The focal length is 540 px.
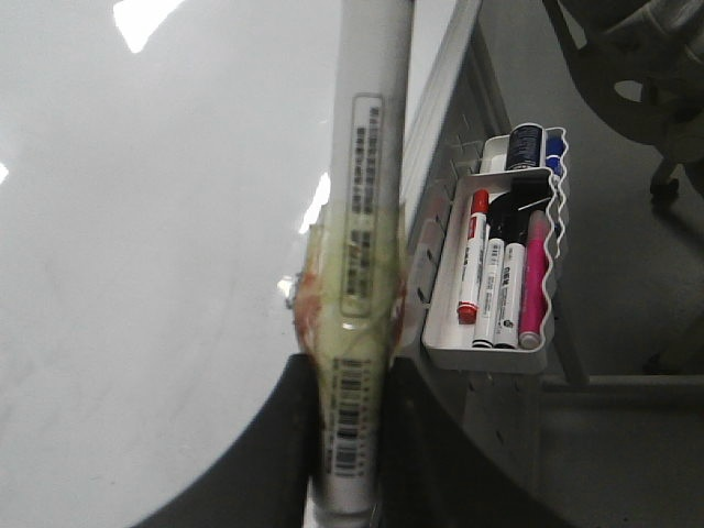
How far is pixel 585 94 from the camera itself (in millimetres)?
707

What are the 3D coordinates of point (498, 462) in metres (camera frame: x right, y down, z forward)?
(0.142, 0.214, 0.530)

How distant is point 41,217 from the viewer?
203mm

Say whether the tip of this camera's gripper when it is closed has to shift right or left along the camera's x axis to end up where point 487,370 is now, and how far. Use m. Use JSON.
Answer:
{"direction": "right", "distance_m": 0.095}

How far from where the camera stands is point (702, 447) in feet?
2.977

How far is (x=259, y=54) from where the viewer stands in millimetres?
305

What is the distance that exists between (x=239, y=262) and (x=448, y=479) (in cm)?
16.8

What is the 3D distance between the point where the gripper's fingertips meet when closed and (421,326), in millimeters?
289

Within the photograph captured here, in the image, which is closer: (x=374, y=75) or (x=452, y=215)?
(x=374, y=75)

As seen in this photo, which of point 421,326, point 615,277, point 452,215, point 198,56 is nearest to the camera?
point 198,56

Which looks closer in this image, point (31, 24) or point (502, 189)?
point (31, 24)

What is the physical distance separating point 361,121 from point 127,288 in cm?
14.4

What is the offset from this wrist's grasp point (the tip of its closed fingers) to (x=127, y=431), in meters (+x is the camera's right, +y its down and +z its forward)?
(-0.072, 0.028, 0.060)

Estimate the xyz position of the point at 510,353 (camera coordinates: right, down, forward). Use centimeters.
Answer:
(10.5, 7.4, 36.2)

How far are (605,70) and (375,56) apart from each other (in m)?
0.677

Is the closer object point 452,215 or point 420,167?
point 420,167

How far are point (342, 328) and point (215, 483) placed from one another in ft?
0.111

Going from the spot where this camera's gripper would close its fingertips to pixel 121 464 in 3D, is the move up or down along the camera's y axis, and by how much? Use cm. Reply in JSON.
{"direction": "down", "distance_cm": 3.7}

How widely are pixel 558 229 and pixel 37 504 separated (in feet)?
1.291

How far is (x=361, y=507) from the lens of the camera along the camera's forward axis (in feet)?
0.320

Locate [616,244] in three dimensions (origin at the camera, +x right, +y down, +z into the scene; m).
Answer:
(0.531, 0.005, 1.100)

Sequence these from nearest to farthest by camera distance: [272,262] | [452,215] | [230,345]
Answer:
1. [230,345]
2. [272,262]
3. [452,215]

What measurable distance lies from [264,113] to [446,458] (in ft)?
0.765

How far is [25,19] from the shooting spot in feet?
0.824

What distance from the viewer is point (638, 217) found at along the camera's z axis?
111.2cm

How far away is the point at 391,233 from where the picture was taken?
0.311 feet

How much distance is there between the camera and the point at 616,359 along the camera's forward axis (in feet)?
3.230
